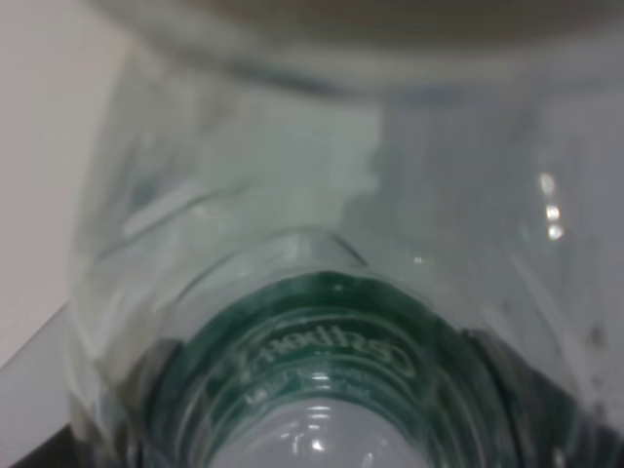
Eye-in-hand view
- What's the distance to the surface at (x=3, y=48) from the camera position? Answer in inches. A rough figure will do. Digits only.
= 9
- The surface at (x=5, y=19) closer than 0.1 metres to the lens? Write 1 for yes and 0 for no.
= 0
